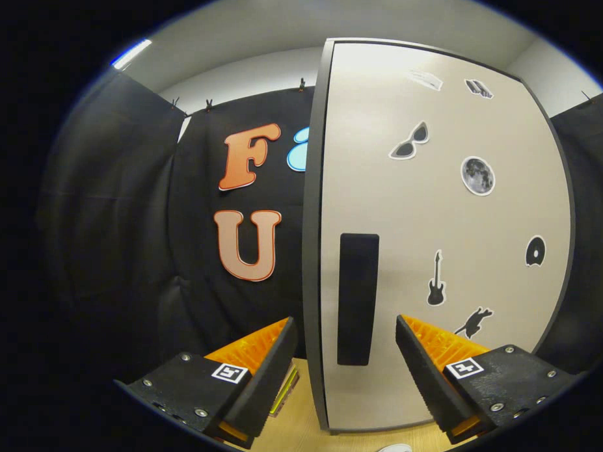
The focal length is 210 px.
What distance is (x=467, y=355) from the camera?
0.06 metres

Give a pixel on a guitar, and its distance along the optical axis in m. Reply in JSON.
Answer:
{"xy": [435, 284], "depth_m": 0.160}

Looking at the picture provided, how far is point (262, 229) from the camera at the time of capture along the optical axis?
72.6 cm

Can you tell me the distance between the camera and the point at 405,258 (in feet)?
0.55

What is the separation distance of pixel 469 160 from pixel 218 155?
85.9 cm

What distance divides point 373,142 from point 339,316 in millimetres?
182

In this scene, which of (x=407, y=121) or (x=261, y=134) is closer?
(x=407, y=121)

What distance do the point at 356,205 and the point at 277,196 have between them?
0.57 meters

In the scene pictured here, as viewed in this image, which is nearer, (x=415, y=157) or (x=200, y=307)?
(x=415, y=157)

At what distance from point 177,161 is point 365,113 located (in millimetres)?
934

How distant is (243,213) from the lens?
29.47 inches

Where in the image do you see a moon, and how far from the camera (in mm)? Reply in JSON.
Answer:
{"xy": [477, 175], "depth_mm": 151}

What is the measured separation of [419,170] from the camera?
166mm

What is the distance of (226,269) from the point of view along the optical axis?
0.76 metres

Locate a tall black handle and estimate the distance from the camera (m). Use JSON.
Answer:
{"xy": [358, 300], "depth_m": 0.162}

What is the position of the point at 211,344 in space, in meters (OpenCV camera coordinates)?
(-0.441, 0.589, 0.758)

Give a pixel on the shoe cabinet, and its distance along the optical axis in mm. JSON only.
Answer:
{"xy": [444, 236], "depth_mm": 159}

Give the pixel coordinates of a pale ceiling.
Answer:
(261,28)

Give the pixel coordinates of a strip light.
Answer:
(133, 54)

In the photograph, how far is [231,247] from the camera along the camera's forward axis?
2.474 ft

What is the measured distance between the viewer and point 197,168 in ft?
2.66

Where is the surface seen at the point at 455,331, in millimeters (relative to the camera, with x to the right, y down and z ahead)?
(154, 129, 152)
